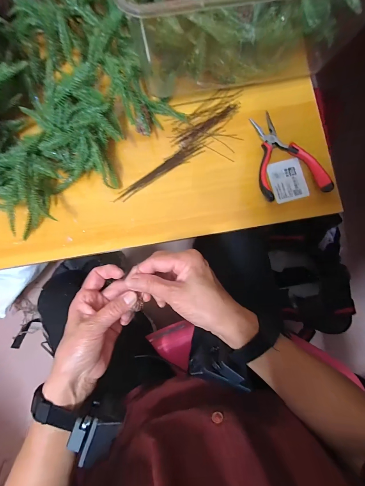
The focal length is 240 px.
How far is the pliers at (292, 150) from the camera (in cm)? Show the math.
Edge pixels: (253, 120), (267, 200)
True span parallel to the image plane ≈ 11.4 cm
Span in pixels = √((267 - 253)² + (200 - 120)²) = 81 px
Depth = focal length · true span / span in pixels = 240 · 11.4 / 81 = 33.8 cm
